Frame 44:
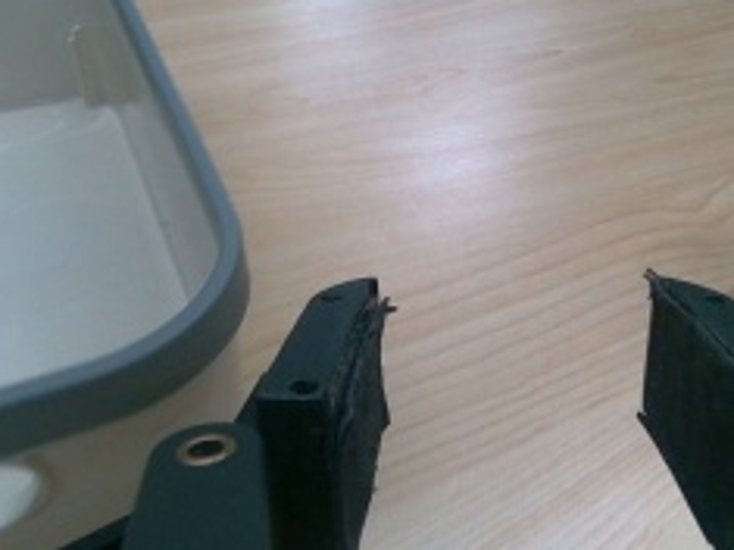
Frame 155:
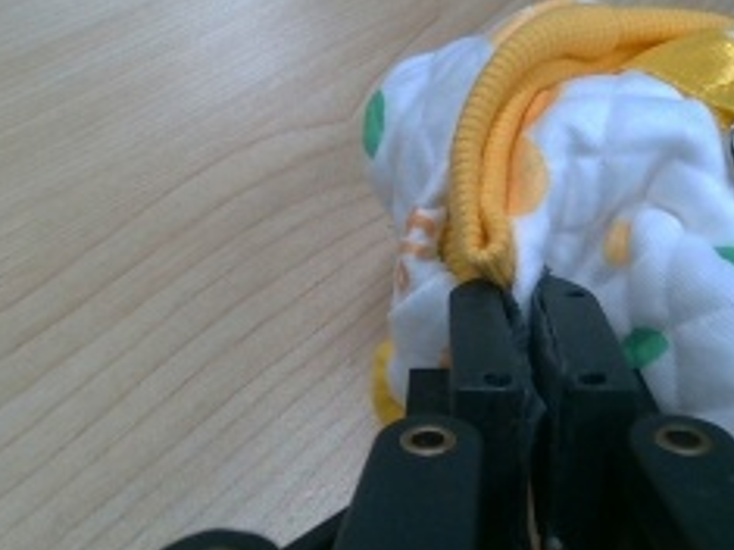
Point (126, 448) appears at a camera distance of 15.1 centimeters.
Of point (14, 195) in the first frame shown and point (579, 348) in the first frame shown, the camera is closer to point (579, 348) in the first frame shown.
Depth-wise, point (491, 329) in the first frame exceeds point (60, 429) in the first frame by 12.1 centimeters.
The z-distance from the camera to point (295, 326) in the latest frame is 16.8 centimeters.
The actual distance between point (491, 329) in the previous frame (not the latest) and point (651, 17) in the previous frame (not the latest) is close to 33.3 centimeters.
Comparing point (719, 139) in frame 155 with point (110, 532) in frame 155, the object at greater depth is point (110, 532) in frame 155.
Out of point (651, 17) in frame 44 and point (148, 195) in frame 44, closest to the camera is point (148, 195) in frame 44.
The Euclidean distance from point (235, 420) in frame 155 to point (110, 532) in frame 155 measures 3.3 centimeters.
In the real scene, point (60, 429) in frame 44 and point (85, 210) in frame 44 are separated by 18.4 centimeters, point to point.
